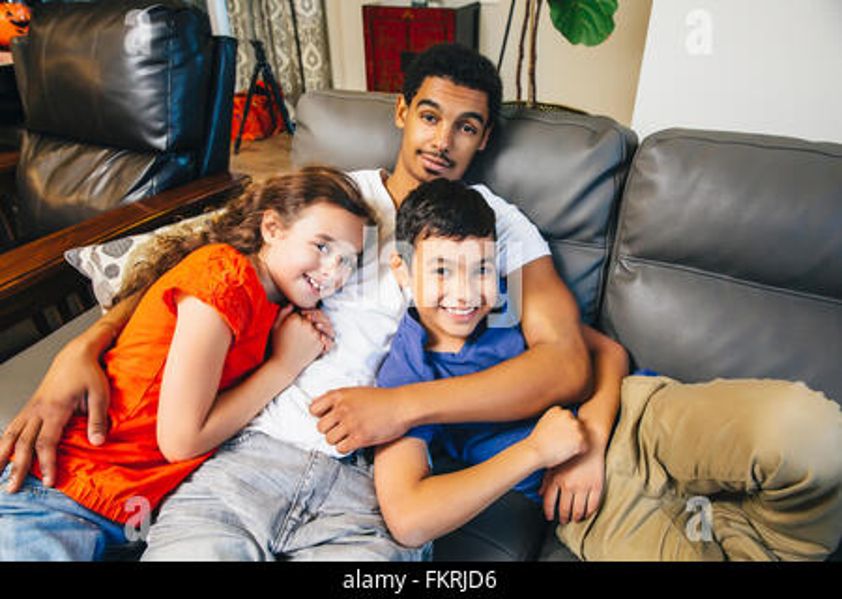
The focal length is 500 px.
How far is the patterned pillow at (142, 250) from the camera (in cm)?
110.6
